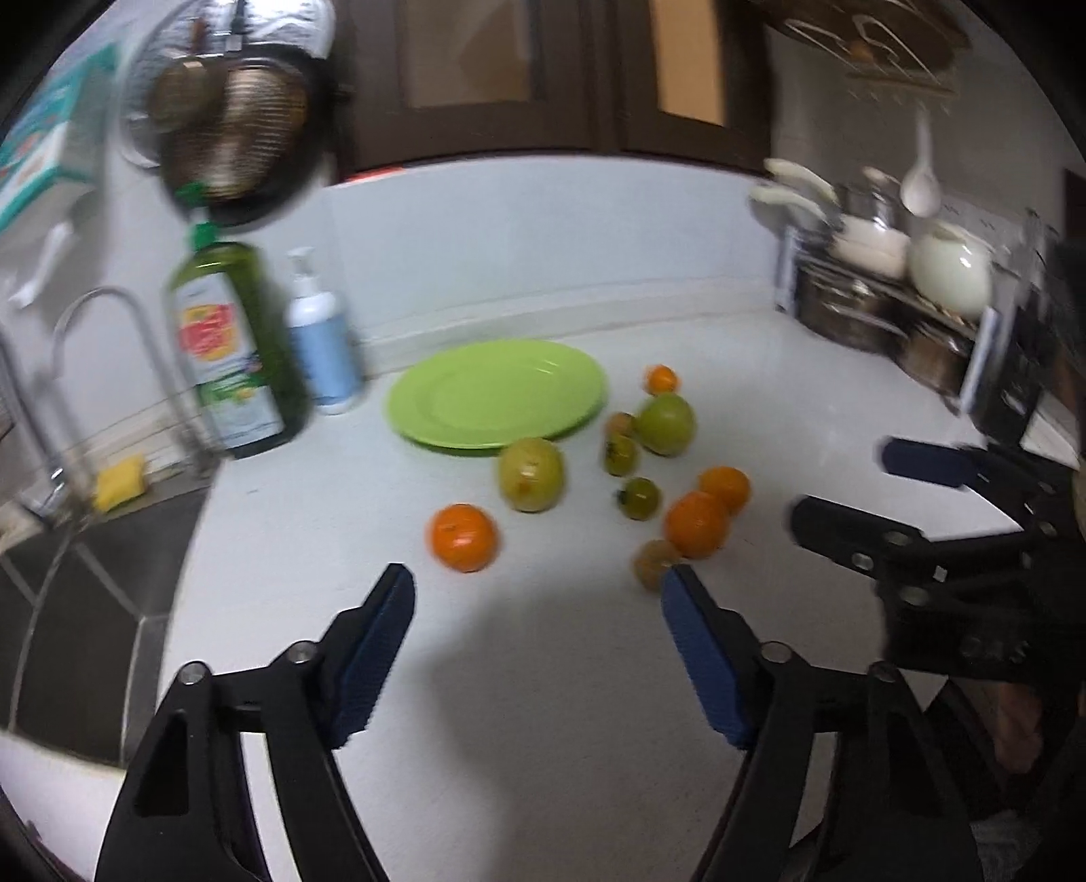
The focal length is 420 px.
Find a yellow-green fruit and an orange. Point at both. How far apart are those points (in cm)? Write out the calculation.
Yellow-green fruit: pixel (531, 473), depth ≈ 26.3 cm
Orange: pixel (463, 537), depth ≈ 23.5 cm
Difference in the image plane ≈ 5.3 cm
Depth difference = 26.3 − 23.5 = 2.8 cm
Straight-line distance = √(difference in the image plane² + depth difference²) = √(5.3² + 2.8²) = 6.0 cm
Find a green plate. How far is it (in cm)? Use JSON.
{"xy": [495, 393], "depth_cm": 42.2}
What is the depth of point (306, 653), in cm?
6.8
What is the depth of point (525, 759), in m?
0.158
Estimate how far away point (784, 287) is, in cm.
61.2
